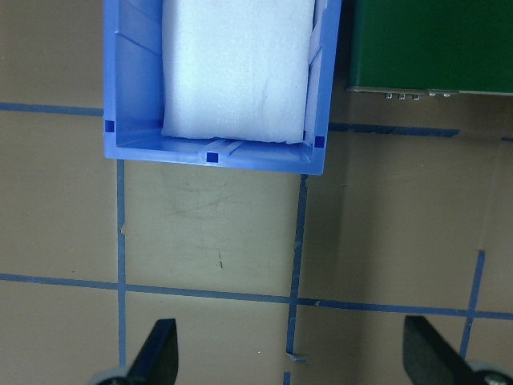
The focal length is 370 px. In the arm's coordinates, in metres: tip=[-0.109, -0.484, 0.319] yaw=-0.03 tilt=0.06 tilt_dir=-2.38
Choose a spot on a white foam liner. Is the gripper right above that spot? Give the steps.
White foam liner: at (236, 67)
Spot straight below the gripper: (280, 198)
Gap right in the image ~ -0.049 m
Gap up in the image ~ 0.158 m
Image right, in the arm's axes = (cos(yaw), sin(yaw)) = (cos(-0.03), sin(-0.03)) = (1.000, -0.030)
Image up, in the arm's axes = (-sin(yaw), cos(yaw)) = (0.030, 1.000)
Move = gap right * image right + gap up * image up = -0.049 * (1.000, -0.030) + 0.158 * (0.030, 1.000) = (-0.044, 0.159) m
Target = tip + move = (-0.109, -0.484) + (-0.044, 0.159) = (-0.153, -0.325) m
Length of the move = sqrt((-0.044)**2 + 0.159**2) = 0.165 m
Lined up (within 0.02 m)? 0.165 >= 0.02, so no
